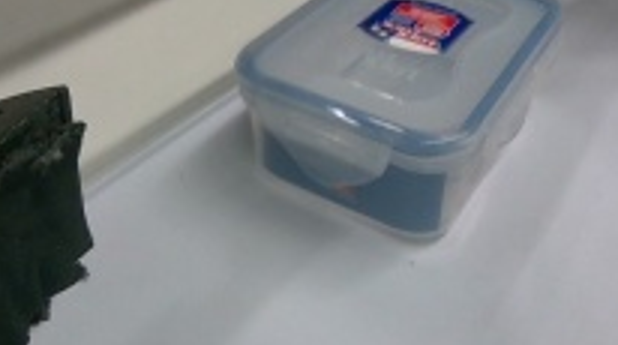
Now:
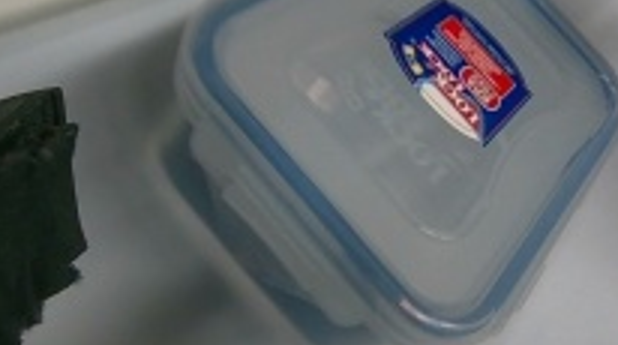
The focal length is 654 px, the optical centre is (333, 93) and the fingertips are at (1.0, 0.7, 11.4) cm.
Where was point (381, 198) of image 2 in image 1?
[378, 96]
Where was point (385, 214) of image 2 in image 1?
[383, 101]
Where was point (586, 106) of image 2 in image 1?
[525, 14]
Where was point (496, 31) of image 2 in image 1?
[438, 0]
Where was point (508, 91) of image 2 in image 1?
[454, 24]
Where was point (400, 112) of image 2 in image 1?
[378, 56]
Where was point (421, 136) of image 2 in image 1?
[395, 62]
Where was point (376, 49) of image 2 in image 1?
[354, 34]
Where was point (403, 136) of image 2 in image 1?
[383, 65]
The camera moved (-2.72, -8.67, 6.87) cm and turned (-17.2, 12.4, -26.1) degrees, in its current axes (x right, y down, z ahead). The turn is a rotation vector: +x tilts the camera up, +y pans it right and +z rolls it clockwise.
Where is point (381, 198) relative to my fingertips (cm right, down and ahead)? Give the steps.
In image 1: (378, 96)
Lens distortion: small
Without the rotation = (378, 96) rotated by (17.2, -12.4, 26.1) degrees = (278, -113)
Disparity in y = -113 - 198 = -311 px
Pixels from centre = -113 - 93 = -206 px
Depth = (focal length * move down - pixels from centre * move ahead) / disparity = (654 * (-8.67) - (-206) * 6.87) / (-311) = (-5670.18 - (-1415.22)) / (-311) = -4254.96 / (-311) = 13.7 cm
Right of the camera = (x - centre x) * depth / focal length = (381 - 333) * 13.7 / 654 = 1.0 cm
Down from the camera = (y - centre y) * depth / focal length = (198 - 93) * 13.7 / 654 = 2.2 cm
From the fingertips = (right, down, depth) - fingertips = (1.0, 2.2, 13.7) - (1.0, 0.7, 11.4) = (0.0, 1.5, 2.3) cm
Between the fingers? no
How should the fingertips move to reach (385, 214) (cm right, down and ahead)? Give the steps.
In image 1: (383, 101)
Lens distortion: small
Without the rotation = (383, 101) rotated by (17.2, -12.4, 26.1) degrees = (281, -105)
Disparity in y = -105 - 214 = -319 px
Pixels from centre = -105 - 93 = -198 px
Depth = (focal length * move down - pixels from centre * move ahead) / disparity = (654 * (-8.67) - (-198) * 6.87) / (-319) = (-5670.18 - (-1360.26)) / (-319) = -4309.92 / (-319) = 13.5 cm
Right of the camera = (x - centre x) * depth / focal length = (385 - 333) * 13.5 / 654 = 1.1 cm
Down from the camera = (y - centre y) * depth / focal length = (214 - 93) * 13.5 / 654 = 2.5 cm
From the fingertips = (right, down, depth) - fingertips = (1.1, 2.5, 13.5) - (1.0, 0.7, 11.4) = (0.1, 1.8, 2.1) cm
Between the fingers? no
